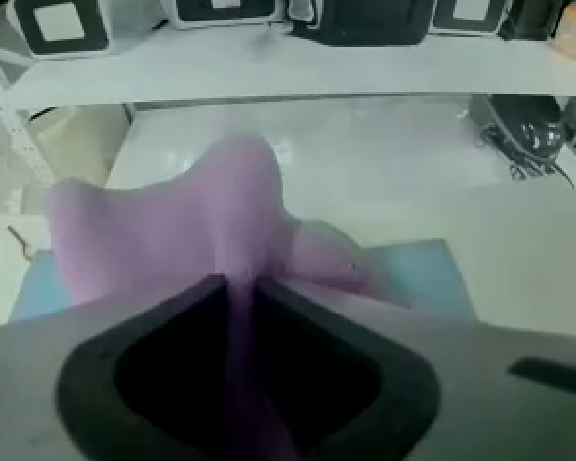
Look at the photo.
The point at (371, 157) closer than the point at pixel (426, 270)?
No.

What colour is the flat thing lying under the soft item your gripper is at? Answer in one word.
Blue

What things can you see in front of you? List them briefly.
Purple cloth, blue mat, white shelf, dark devices

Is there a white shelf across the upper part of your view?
Yes, a white shelf runs across the upper part of the view.

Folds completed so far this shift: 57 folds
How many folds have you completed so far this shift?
57 folds

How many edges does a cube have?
12 edges

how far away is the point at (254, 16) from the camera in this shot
0.550 m.

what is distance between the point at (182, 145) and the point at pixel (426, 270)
1.021 m.

